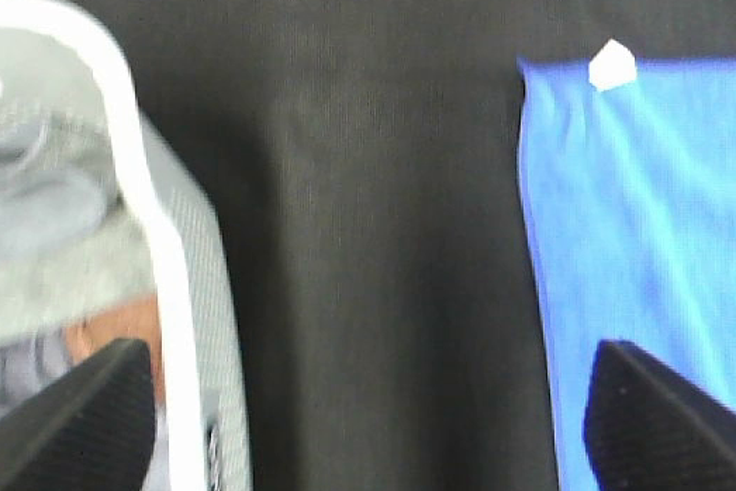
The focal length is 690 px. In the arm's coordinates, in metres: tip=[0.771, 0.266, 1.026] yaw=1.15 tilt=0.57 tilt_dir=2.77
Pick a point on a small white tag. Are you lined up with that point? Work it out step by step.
Small white tag: pixel (611, 68)
Spot straight below the gripper: (377, 366)
Offset right in the image ~ 0.146 m
Offset up in the image ~ 0.187 m
Image right, in the arm's axes = (cos(yaw), sin(yaw)) = (cos(1.15), sin(1.15)) = (0.408, 0.913)
Image up, in the arm's axes = (-sin(yaw), cos(yaw)) = (-0.913, 0.408)
Move = offset right * image right + offset up * image up = 0.146 * (0.408, 0.913) + 0.187 * (-0.913, 0.408) = (-0.111, 0.210) m
Goal = tip + move = (0.771, 0.266) + (-0.111, 0.210) = (0.660, 0.476) m
Length of the move = sqrt((-0.111)**2 + 0.210**2) = 0.238 m
Lined up (within 0.02 m)? 0.238 >= 0.02, so no
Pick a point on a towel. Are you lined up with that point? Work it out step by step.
Towel: pixel (674, 185)
Spot straight below the gripper: (377, 366)
Offset right in the image ~ 0.179 m
Offset up in the image ~ 0.111 m
Image right, in the arm's axes = (cos(yaw), sin(yaw)) = (cos(1.15), sin(1.15)) = (0.408, 0.913)
Image up, in the arm's axes = (-sin(yaw), cos(yaw)) = (-0.913, 0.408)
Move = offset right * image right + offset up * image up = 0.179 * (0.408, 0.913) + 0.111 * (-0.913, 0.408) = (-0.028, 0.209) m
Goal = tip + move = (0.771, 0.266) + (-0.028, 0.209) = (0.743, 0.475) m
Length of the move = sqrt((-0.028)**2 + 0.209**2) = 0.211 m
Lined up (within 0.02 m)? 0.211 >= 0.02, so no
